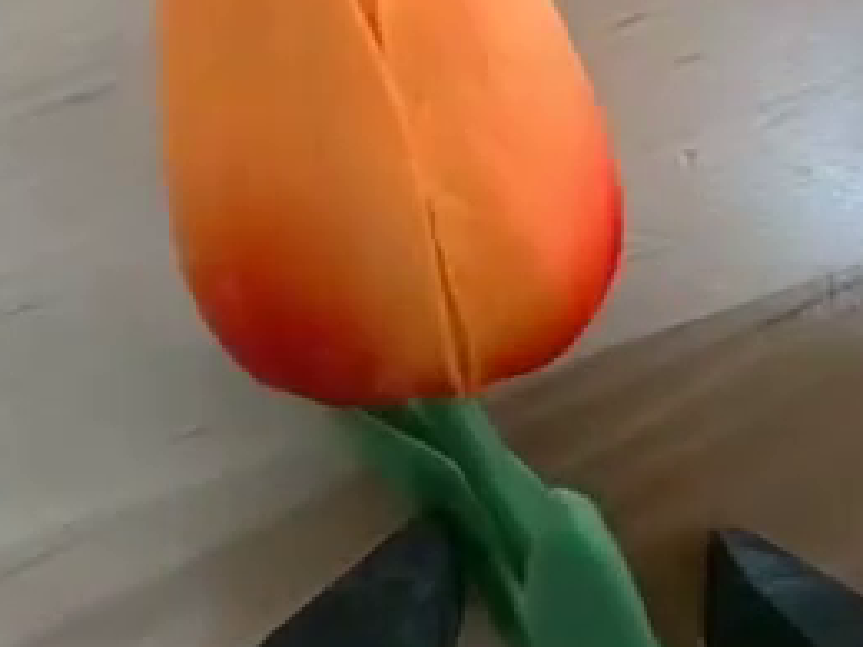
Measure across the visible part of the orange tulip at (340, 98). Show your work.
Real span ~ 3.2 cm
Endpoints: (163, 118), (582, 72)
Span in pixels = sqrt((582 - 163)**2 + (118 - 72)**2) = 422 px
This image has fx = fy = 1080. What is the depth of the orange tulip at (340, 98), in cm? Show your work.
Distance from the camera = focal length * real span / span in pixels = 1080 * 3.2 / 422 = 8.2 cm
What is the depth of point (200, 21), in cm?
7.9
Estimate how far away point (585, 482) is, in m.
0.09
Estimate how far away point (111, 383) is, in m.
0.09
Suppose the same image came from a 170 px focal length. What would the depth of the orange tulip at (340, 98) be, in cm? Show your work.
Distance from the camera = focal length * real span / span in pixels = 170 * 3.2 / 422 = 1.3 cm
